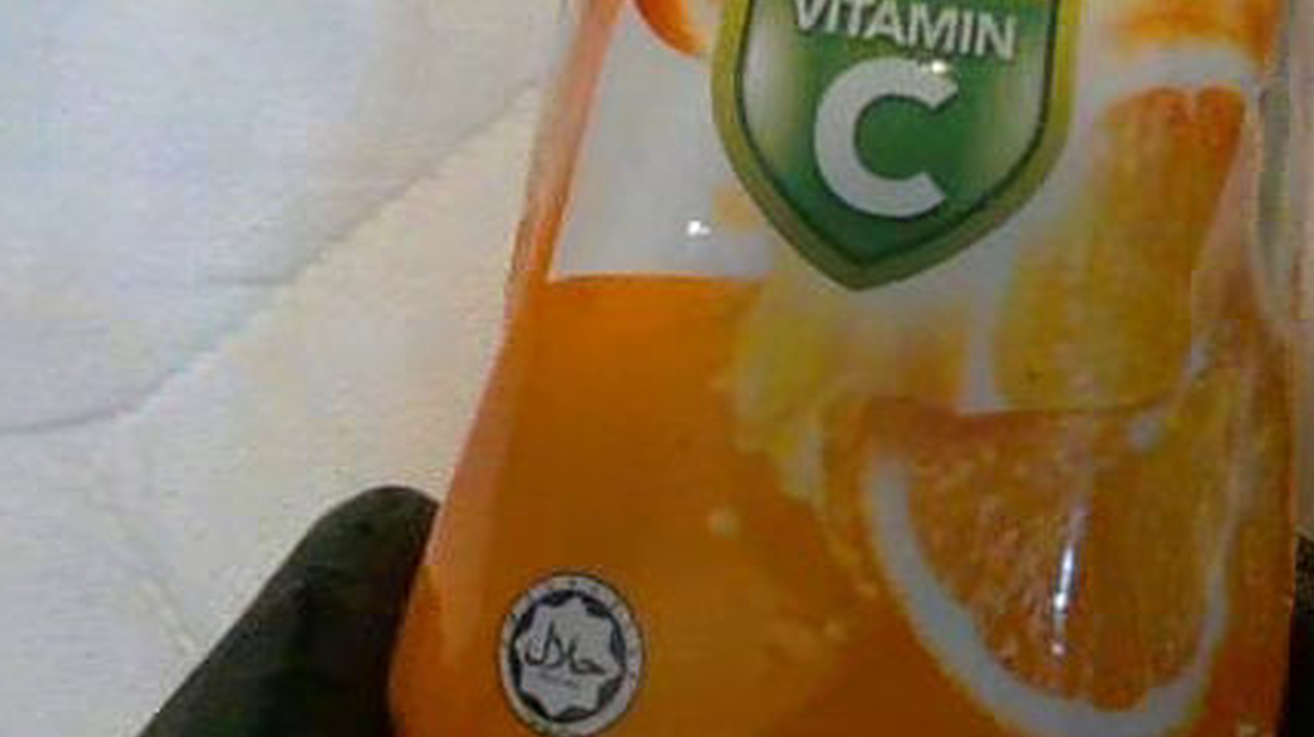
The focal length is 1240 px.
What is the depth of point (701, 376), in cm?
6.3
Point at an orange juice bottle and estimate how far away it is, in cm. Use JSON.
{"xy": [839, 674], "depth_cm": 6.1}
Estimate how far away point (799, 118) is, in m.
0.063
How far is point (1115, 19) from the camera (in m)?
0.063
